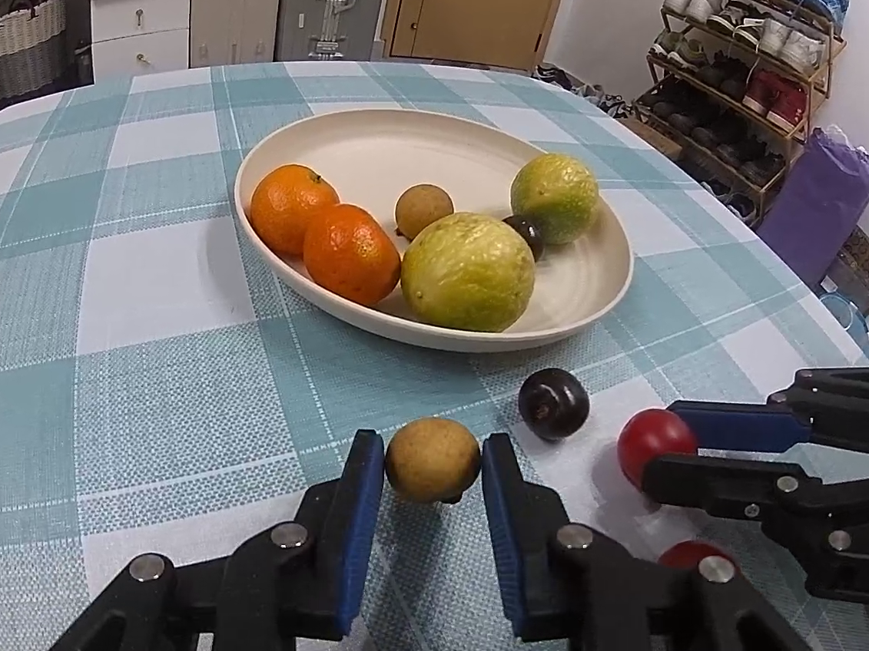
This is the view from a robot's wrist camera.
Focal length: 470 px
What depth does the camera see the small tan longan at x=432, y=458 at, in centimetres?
Around 10.8 centimetres.
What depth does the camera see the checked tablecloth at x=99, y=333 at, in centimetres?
Around 17.9 centimetres.
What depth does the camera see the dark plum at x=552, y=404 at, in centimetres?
Around 18.0 centimetres.
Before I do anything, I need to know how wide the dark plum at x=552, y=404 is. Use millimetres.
Around 30 millimetres.
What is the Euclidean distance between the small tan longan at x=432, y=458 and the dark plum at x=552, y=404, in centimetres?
Around 8.6 centimetres.
